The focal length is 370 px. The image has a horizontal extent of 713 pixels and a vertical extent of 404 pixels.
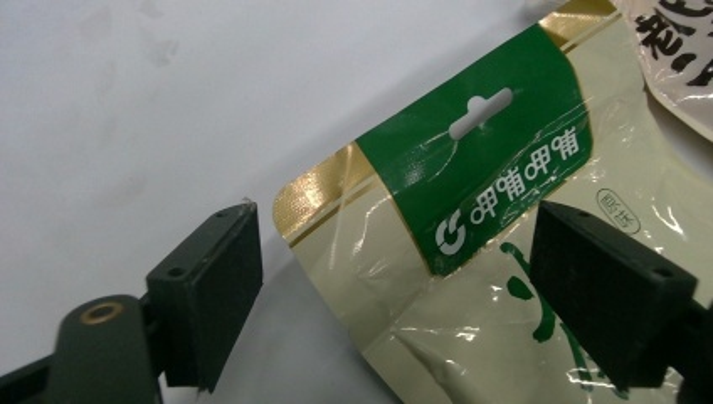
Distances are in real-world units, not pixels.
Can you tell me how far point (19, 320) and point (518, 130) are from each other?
16.0 centimetres

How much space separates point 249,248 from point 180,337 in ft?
0.088

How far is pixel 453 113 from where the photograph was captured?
0.102 m

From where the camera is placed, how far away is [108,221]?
11.8 cm

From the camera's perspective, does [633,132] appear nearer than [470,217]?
No

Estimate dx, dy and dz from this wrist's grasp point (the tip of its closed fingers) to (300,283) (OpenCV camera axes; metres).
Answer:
(-0.027, 0.018, 0.001)

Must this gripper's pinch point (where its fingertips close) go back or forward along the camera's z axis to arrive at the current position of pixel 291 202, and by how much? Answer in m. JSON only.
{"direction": "back", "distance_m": 0.024}

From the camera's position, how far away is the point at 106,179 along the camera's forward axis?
0.122 metres

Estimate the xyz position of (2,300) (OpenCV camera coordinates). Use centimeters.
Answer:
(-10.7, 3.0, 11.0)

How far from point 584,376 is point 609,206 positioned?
57 millimetres

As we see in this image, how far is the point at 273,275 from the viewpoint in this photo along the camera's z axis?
0.115m

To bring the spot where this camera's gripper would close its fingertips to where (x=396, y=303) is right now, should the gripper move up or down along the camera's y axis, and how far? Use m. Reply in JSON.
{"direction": "down", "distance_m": 0.021}

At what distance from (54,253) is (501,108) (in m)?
0.145

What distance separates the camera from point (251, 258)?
0.286ft

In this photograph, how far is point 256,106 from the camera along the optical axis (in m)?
0.133

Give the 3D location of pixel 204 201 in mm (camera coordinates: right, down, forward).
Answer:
(-51, 0, 121)

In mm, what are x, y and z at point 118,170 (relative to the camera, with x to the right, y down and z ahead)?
(-81, -11, 123)

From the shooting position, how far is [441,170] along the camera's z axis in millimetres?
101

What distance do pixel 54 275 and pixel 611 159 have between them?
19.0cm

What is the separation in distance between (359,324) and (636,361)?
0.198 feet

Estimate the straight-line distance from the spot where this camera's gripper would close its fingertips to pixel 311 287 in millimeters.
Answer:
30

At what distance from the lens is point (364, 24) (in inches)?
5.71

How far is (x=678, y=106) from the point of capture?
12.9 cm

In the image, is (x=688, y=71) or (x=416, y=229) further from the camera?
(x=688, y=71)
